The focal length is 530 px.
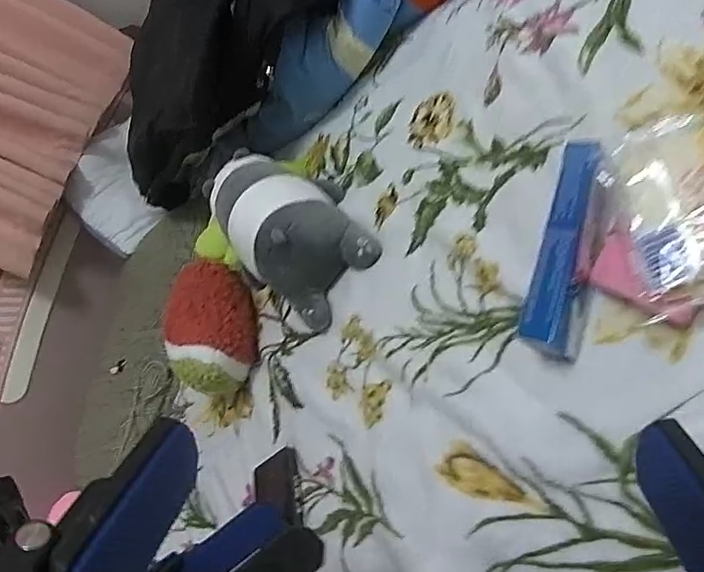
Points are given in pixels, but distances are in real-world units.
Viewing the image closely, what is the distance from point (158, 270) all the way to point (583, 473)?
3.086ft

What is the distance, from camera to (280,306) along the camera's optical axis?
2.168 feet

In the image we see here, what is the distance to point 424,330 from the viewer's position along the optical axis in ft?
1.387

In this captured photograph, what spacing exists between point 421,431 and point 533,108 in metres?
0.287

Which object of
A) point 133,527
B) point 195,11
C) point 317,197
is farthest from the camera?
point 195,11

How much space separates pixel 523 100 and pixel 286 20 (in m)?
0.338

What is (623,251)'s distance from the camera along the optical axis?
291mm

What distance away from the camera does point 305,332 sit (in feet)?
1.901

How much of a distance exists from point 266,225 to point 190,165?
54.1cm

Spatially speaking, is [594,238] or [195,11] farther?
[195,11]

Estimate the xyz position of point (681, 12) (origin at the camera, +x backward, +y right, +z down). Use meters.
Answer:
(-0.317, 0.256, -0.220)

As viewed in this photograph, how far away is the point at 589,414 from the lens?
0.281 metres

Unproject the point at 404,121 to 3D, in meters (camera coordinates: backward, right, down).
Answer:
(-0.601, 0.060, -0.195)

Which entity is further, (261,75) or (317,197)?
(261,75)

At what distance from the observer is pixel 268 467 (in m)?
0.532

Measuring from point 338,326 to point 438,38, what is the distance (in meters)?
0.387

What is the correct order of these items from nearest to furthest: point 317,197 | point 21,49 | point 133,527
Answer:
point 133,527 < point 317,197 < point 21,49

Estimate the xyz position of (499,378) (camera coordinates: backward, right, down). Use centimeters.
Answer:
(-34.4, 9.9, 6.4)

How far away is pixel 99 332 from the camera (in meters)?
1.176

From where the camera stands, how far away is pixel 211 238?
0.728 metres

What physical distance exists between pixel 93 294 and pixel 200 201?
16.08 inches

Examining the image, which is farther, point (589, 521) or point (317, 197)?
point (317, 197)

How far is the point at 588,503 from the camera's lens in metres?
0.254
